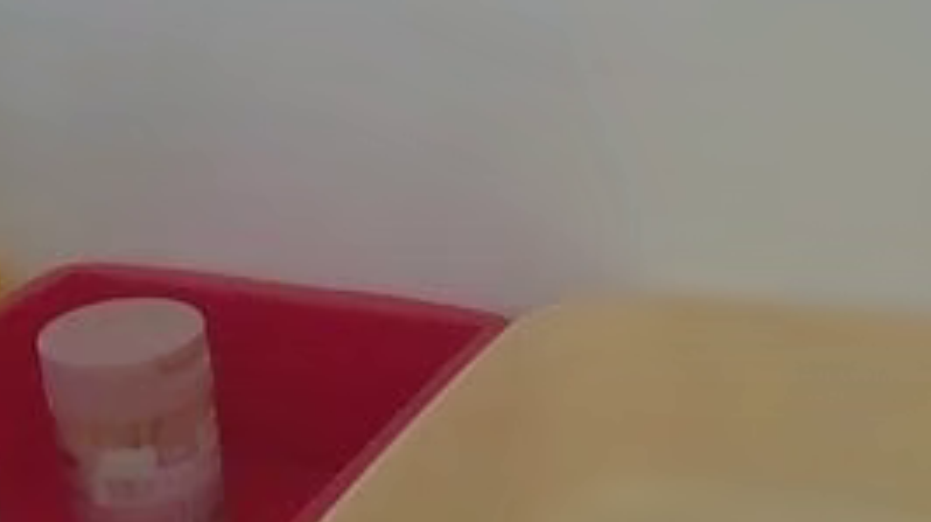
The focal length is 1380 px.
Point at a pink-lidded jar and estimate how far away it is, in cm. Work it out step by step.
Pixel: (127, 380)
Opposite edges: (66, 453), (214, 428)
Span in the image = sqrt((214 - 66)**2 + (453 - 428)**2) = 150 px
Real span ~ 4.4 cm
Depth = focal length * real span / span in the image = 1380 * 4.4 / 150 = 40.5 cm
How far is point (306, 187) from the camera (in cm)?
48.3
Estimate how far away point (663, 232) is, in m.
0.454
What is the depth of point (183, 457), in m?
0.421
